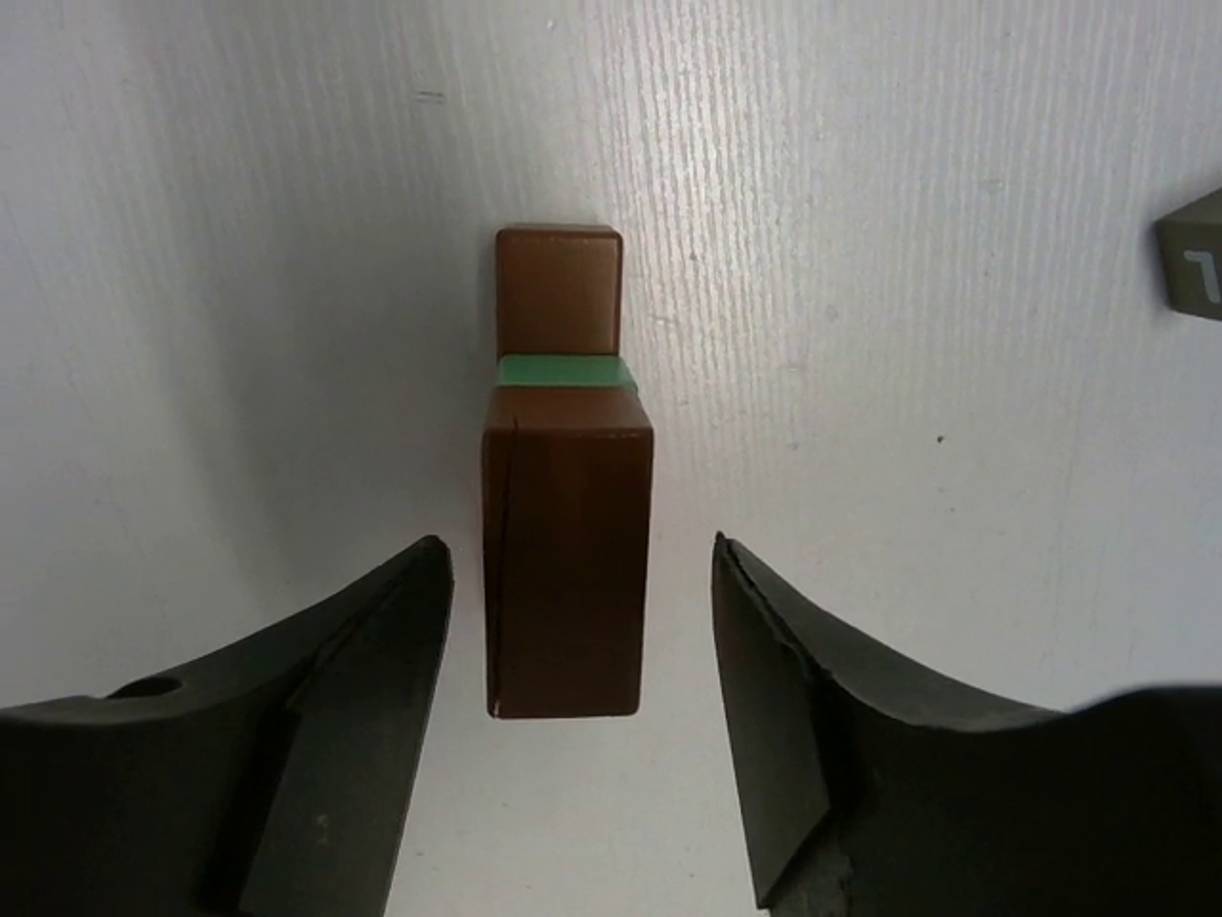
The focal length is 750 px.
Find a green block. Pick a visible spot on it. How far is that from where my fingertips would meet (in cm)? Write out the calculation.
Where the fingertips would meet: pixel (579, 553), depth ~ 14.9 cm
Green block: pixel (537, 371), depth ~ 16.4 cm
Forward = object depth - fingertip depth = 16.4 - 14.9 = 1.5 cm
Right of the fingertips ~ -1.0 cm
Down from the fingertips ~ -3.8 cm
Straight-line distance = sqrt(forward**2 + right**2 + down**2) = sqrt(1.5**2 + (-1.0)**2 + (-3.8)**2) = 4.2 cm
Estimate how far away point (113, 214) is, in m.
0.19
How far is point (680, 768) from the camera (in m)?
0.27
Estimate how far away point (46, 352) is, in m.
0.20
